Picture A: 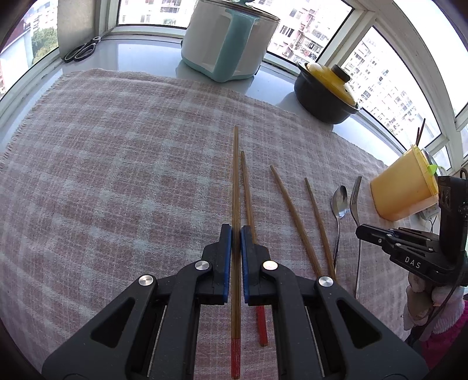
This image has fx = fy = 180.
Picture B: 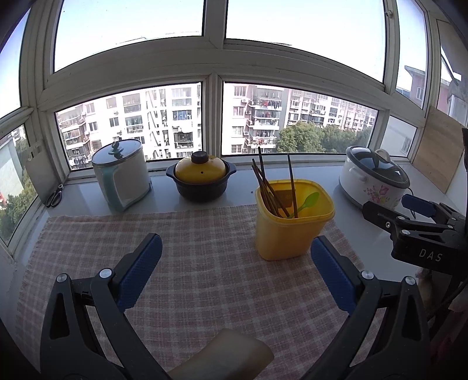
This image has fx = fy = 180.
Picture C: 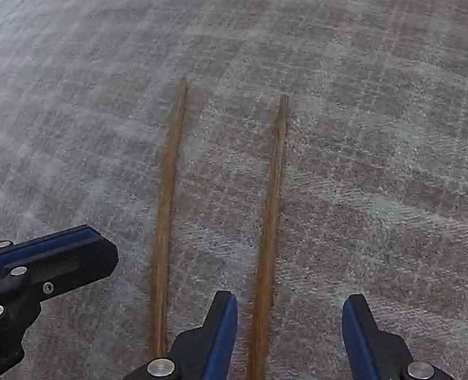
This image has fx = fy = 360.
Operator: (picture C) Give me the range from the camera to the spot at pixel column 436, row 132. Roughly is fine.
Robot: 141 mm.
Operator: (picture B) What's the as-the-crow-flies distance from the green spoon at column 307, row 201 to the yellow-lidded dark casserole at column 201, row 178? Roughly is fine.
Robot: 263 mm.
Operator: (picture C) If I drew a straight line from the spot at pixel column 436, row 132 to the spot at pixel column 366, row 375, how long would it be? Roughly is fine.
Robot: 114 mm.
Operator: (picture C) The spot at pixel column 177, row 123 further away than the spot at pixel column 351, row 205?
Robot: Yes.
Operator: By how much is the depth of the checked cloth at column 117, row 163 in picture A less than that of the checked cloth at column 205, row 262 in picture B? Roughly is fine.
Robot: 186 mm.
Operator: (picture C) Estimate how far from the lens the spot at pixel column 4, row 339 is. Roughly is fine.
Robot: 89 mm.
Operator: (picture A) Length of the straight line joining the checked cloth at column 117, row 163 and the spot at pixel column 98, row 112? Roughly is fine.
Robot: 102 mm.
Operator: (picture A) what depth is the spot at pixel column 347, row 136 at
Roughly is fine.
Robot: 376 mm.
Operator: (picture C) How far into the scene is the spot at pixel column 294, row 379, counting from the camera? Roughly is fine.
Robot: 124 mm.
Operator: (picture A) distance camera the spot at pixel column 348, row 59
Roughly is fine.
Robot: 378 mm.
